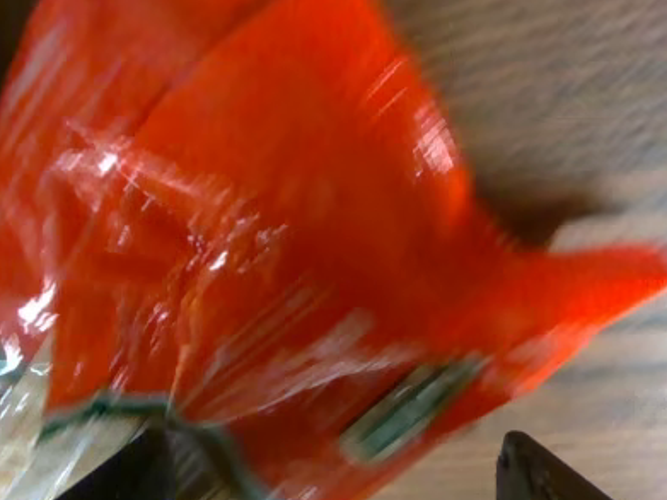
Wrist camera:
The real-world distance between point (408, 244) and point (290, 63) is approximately 0.028 m.
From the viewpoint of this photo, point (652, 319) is 0.095 m away.
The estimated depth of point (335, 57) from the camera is 0.069 m.
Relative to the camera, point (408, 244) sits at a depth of 0.075 m.
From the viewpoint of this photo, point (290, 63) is 0.069 m away.
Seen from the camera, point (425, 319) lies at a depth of 0.077 m.
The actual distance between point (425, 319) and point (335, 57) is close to 0.037 m.
